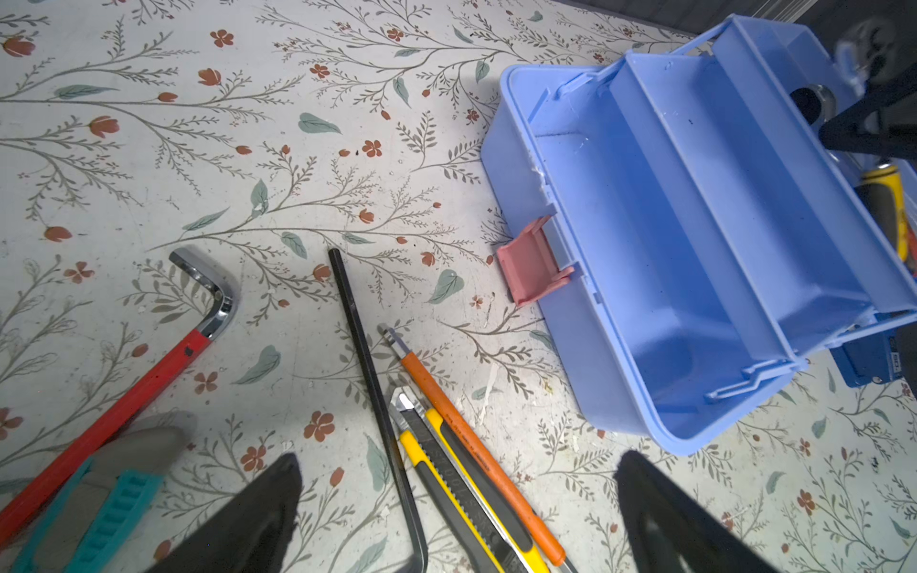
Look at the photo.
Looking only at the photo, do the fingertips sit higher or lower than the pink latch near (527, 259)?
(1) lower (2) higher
1

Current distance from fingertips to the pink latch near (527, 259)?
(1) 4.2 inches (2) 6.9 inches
2

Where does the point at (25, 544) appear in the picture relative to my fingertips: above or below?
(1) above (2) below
2

